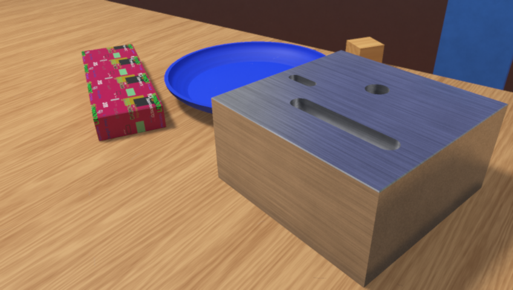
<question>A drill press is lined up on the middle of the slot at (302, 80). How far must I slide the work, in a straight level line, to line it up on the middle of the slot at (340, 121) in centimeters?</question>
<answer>6.2 centimeters</answer>
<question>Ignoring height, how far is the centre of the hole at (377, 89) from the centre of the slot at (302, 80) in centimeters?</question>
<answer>5.1 centimeters</answer>
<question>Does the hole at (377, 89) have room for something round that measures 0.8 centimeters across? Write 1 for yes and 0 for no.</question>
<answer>1</answer>
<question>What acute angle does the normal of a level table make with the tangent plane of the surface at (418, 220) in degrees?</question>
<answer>0 deg</answer>
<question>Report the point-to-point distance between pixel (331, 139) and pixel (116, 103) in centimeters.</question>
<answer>21.7 centimeters</answer>
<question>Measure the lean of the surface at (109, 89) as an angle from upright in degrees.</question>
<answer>90 deg</answer>
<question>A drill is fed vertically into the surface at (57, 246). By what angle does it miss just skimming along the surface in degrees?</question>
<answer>90 deg</answer>
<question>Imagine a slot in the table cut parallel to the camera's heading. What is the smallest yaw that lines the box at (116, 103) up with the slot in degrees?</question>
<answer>21 deg</answer>
